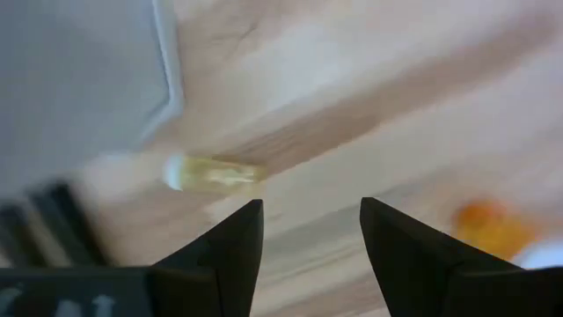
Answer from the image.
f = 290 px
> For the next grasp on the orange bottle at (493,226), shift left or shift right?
right
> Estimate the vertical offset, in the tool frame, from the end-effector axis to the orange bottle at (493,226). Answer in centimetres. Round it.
down 6
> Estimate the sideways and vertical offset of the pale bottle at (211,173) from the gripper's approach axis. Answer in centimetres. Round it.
left 7, then down 3
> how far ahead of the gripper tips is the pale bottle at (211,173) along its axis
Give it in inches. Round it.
4
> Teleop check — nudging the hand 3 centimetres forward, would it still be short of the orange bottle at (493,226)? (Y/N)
Y.
